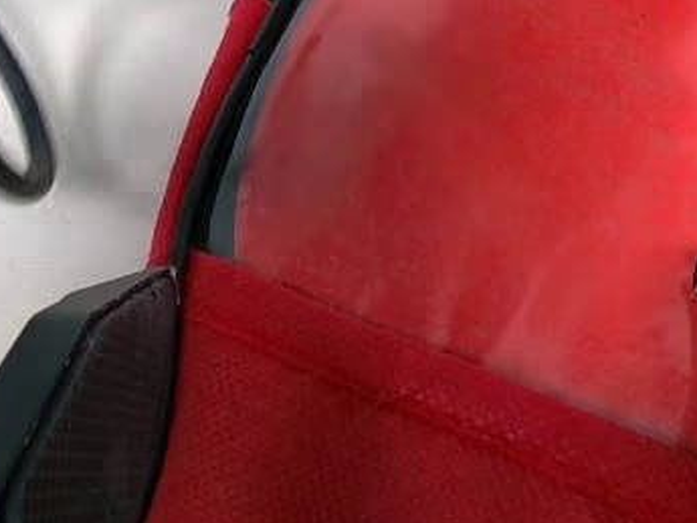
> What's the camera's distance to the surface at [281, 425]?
9.9 cm
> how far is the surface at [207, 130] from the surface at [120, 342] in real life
4.3 cm
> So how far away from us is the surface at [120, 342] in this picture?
8.1 cm
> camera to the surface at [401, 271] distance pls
10.7 cm
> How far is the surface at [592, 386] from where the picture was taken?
9.9 cm
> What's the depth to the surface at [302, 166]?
11.2 cm
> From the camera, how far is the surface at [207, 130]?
11.4 cm
